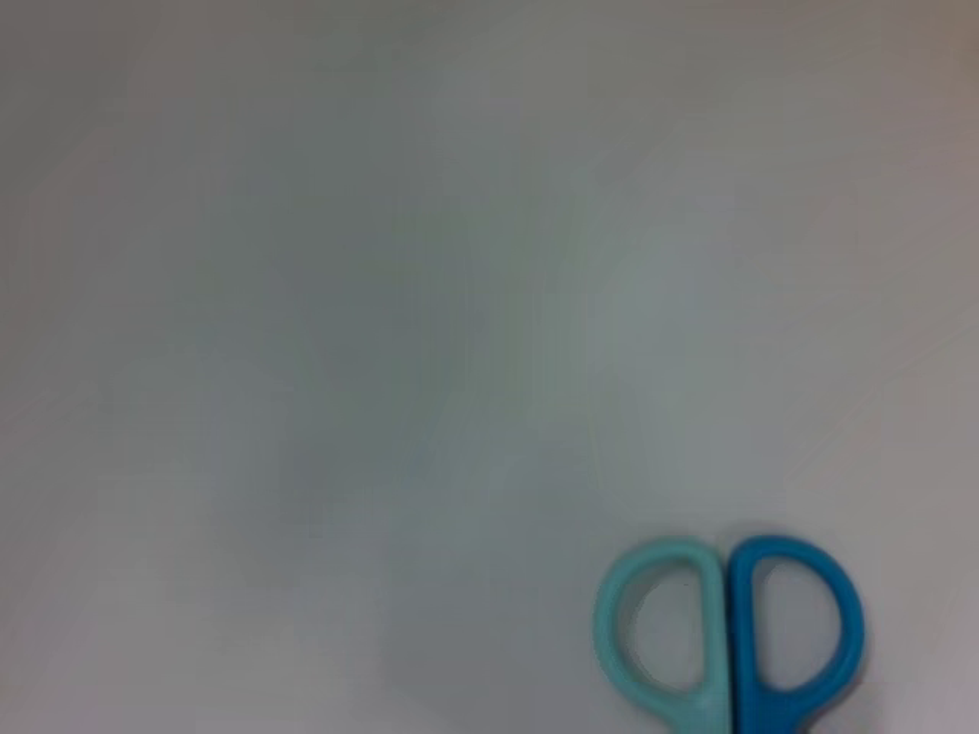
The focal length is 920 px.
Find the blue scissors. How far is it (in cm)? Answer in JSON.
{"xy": [750, 707], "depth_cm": 18.0}
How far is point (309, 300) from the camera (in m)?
0.200
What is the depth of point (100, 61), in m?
0.210
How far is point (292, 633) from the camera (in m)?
0.190
